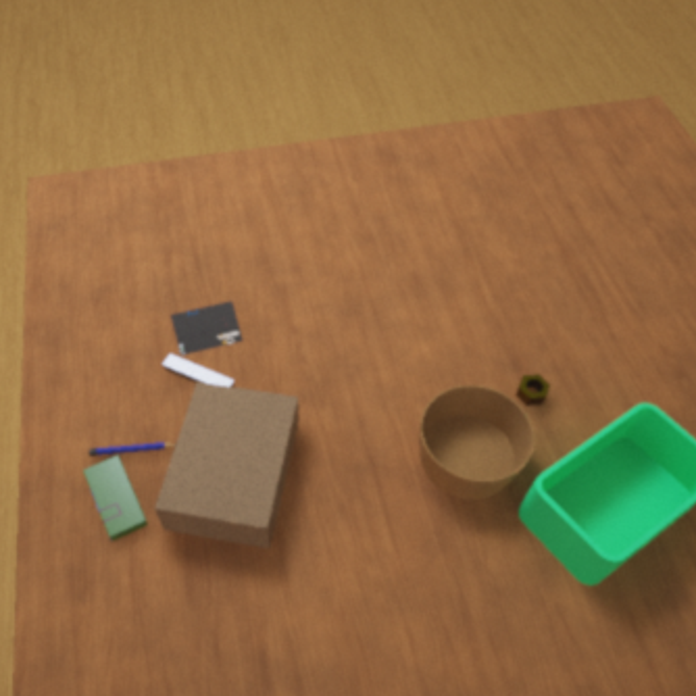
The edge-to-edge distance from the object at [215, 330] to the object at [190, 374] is 1.1 centimetres.
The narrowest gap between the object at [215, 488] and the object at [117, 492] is 1.7 centimetres.
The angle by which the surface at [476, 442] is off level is 0°.
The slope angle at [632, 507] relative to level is 0°.
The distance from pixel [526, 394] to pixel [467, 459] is 11.0 centimetres.
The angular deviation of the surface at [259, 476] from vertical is 90°.
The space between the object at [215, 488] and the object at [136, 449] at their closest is 1.3 centimetres.
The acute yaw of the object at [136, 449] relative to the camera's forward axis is 79°.
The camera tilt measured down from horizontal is 52°.
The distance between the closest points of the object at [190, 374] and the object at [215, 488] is 1.9 centimetres.
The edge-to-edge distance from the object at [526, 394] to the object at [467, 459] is 4.8 centimetres.
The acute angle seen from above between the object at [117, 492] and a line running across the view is 60°.
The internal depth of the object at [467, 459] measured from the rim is 5.0 centimetres.
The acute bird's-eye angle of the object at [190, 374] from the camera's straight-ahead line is 69°.
